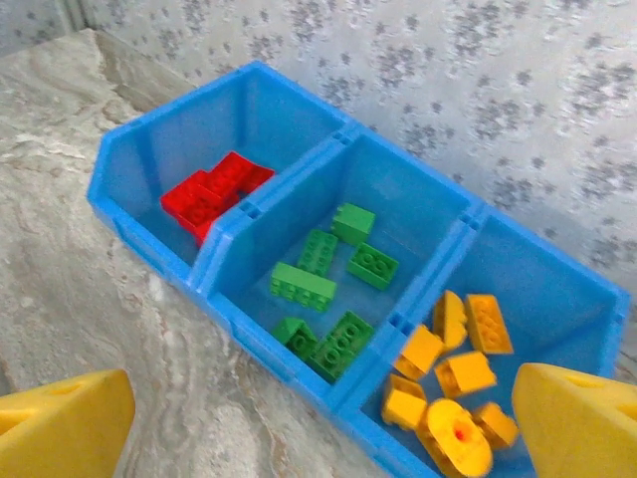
In an unmirrored copy of the camera image, which side of the studded green brick near [309, 289] would the red lego near [206, 194] appear on: right or left?
left
To check whether a tray fits between them, you run a ruler from the studded green brick near [309, 289] toward the red lego near [206, 194]. Which way in the picture does it point, right or left?
left
